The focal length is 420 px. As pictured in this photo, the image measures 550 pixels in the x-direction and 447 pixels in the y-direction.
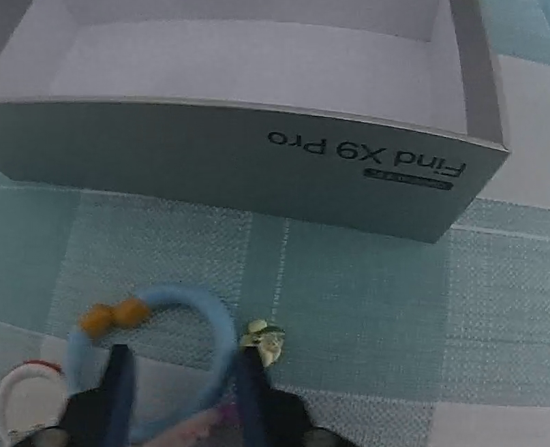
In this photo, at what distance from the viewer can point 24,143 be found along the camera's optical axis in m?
0.123

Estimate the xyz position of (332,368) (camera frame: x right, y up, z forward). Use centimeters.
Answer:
(1.9, -4.5, 12.8)

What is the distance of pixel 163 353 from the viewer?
0.435 ft

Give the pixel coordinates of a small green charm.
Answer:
(264, 341)

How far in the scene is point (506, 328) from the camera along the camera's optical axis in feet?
0.414

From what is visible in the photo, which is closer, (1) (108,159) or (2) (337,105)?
(1) (108,159)

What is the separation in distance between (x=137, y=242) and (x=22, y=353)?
0.064 m

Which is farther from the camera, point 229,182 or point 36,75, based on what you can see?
point 36,75

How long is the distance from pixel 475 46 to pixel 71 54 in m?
0.181

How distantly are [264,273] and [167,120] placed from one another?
64 millimetres

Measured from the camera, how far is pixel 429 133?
8.4 cm

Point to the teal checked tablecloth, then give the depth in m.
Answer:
(380, 294), 0.135 m

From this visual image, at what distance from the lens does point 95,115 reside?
100mm

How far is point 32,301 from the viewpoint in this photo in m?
0.142

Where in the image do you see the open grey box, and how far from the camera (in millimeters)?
[225, 159], 114 millimeters

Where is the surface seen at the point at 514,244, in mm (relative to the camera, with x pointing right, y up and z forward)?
(89, -6, 136)

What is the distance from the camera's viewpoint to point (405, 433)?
0.118m

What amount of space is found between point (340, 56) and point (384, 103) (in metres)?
0.029

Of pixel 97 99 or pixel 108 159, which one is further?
pixel 108 159

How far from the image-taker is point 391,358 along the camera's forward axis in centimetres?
12.7
